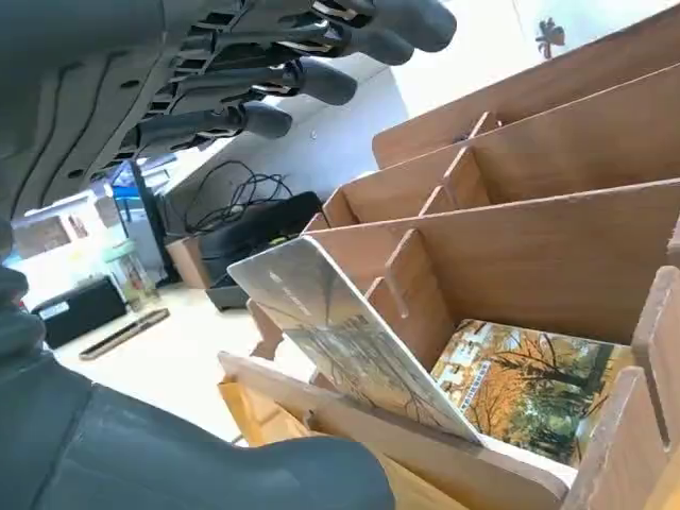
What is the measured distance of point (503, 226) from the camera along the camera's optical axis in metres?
0.145

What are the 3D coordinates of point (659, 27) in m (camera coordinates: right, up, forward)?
(0.109, 0.078, 0.153)

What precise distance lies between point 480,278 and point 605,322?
0.043 meters

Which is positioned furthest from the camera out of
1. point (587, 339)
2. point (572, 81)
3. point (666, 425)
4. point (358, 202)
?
point (358, 202)

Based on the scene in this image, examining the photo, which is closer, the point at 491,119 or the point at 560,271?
the point at 560,271

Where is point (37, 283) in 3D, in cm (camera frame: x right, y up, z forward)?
(-76.9, -7.2, 117.7)

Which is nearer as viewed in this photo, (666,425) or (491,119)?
(666,425)

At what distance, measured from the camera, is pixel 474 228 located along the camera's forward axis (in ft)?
0.505

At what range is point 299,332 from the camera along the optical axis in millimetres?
115

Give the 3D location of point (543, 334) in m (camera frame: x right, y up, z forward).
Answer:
(0.065, -0.025, 0.144)

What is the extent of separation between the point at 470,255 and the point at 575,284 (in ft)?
0.122

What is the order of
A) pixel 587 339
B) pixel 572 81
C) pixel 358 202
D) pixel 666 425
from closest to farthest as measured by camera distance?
pixel 666 425
pixel 587 339
pixel 572 81
pixel 358 202

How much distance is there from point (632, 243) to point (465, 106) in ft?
0.418

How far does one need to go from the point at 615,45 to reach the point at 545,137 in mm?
40

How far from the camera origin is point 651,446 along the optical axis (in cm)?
8.2

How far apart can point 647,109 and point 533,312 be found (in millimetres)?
75

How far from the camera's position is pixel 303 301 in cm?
10.0

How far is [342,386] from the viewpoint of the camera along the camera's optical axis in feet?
0.411

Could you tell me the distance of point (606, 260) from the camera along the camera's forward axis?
12.4 centimetres

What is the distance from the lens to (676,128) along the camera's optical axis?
140mm

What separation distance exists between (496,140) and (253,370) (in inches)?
5.39

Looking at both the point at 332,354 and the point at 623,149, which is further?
the point at 623,149

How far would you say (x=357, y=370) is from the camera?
10.7 centimetres
